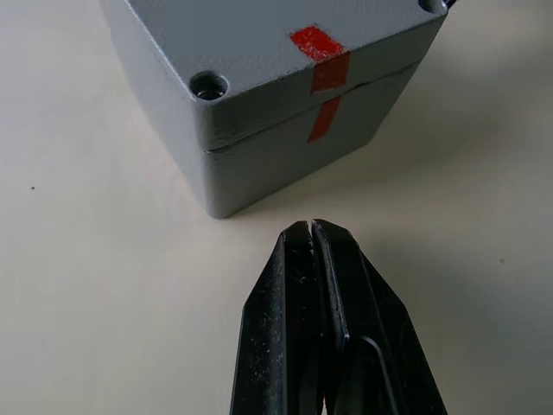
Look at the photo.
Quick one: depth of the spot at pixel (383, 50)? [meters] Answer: Its depth is about 0.091 m.
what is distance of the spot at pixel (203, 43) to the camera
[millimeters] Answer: 81 mm, roughly.
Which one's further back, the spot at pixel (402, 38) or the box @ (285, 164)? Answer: The box @ (285, 164) is further away.
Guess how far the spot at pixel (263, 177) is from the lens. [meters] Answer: Roughly 0.117 m from the viewpoint.
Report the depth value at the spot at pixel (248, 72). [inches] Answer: Estimated at 3.1 in.
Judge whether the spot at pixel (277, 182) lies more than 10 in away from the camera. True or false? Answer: false
